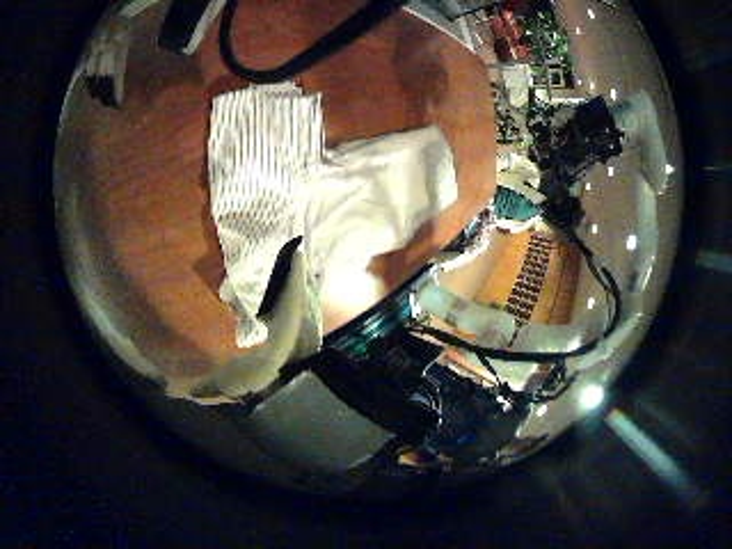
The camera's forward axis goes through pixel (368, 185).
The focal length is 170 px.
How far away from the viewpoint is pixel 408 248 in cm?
35.4

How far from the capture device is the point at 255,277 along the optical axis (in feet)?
0.42

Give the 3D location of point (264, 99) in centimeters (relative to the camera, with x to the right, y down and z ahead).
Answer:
(-10.4, -8.6, 14.5)

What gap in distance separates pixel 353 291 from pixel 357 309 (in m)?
0.06

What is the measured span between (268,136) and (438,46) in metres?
0.46

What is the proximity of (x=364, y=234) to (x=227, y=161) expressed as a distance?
178 mm

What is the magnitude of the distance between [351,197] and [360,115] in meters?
0.12

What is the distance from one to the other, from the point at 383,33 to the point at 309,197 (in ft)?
1.03

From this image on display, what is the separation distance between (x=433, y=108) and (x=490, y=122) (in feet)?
1.44

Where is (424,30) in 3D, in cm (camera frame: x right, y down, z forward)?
(13.6, -37.6, 31.7)

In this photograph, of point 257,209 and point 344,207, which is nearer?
point 257,209

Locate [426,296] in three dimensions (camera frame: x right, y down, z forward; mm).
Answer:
(183, 352, 473)

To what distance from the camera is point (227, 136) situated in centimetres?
13.0

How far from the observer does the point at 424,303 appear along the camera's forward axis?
47.0 cm

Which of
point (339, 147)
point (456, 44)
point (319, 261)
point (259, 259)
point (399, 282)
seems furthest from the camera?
point (456, 44)

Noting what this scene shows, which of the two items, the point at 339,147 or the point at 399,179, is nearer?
the point at 339,147

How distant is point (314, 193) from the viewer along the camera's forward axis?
0.19m

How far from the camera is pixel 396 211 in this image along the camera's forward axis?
0.26 m

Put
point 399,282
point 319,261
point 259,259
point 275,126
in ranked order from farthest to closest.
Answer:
point 399,282, point 319,261, point 275,126, point 259,259

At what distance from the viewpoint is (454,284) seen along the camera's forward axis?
2.58 m

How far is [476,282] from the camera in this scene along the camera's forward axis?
3.48 m

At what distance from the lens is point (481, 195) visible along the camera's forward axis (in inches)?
23.02

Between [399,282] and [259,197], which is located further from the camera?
[399,282]
